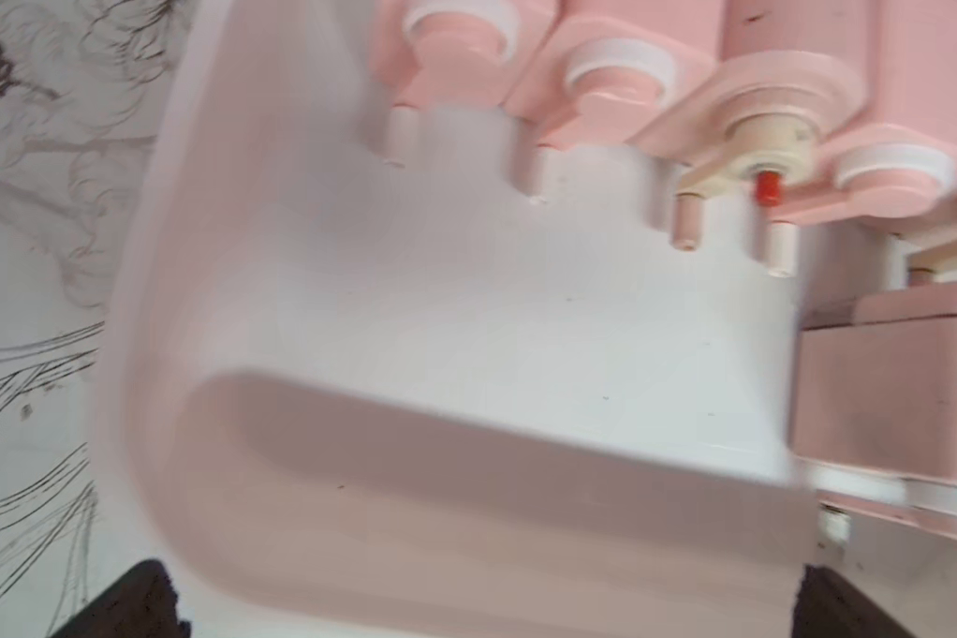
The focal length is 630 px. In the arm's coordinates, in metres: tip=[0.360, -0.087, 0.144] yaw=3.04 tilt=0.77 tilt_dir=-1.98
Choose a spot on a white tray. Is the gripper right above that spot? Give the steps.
White tray: at (438, 432)
Where the gripper would land: (380, 500)
Offset right in the image ~ 0.020 m
Offset up in the image ~ 0.020 m
Image right, in the arm's axes = (cos(yaw), sin(yaw)) = (cos(3.04), sin(3.04)) = (-0.995, 0.101)
Image up, in the arm's axes = (-sin(yaw), cos(yaw)) = (-0.101, -0.995)
Move = offset right * image right + offset up * image up = 0.020 * (-0.995, 0.101) + 0.020 * (-0.101, -0.995) = (-0.022, -0.018) m
Target = tip + move = (0.360, -0.087) + (-0.022, -0.018) = (0.338, -0.105) m
Distance to move = sqrt((-0.022)**2 + (-0.018)**2) = 0.028 m
Lined up (within 0.02 m)? 0.028 >= 0.02, so no
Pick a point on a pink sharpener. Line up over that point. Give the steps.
Pink sharpener: at (938, 397)
Where the gripper would land: (380, 500)
Offset right in the image ~ 0.169 m
Offset up in the image ~ 0.030 m
Image right, in the arm's axes = (cos(yaw), sin(yaw)) = (cos(3.04), sin(3.04)) = (-0.995, 0.101)
Image up, in the arm's axes = (-sin(yaw), cos(yaw)) = (-0.101, -0.995)
Move = offset right * image right + offset up * image up = 0.169 * (-0.995, 0.101) + 0.030 * (-0.101, -0.995) = (-0.171, -0.013) m
Target = tip + move = (0.360, -0.087) + (-0.171, -0.013) = (0.189, -0.100) m
Distance to move = sqrt((-0.171)**2 + (-0.013)**2) = 0.171 m
Lined up before the move (within 0.02 m)? 0.171 >= 0.02, so no
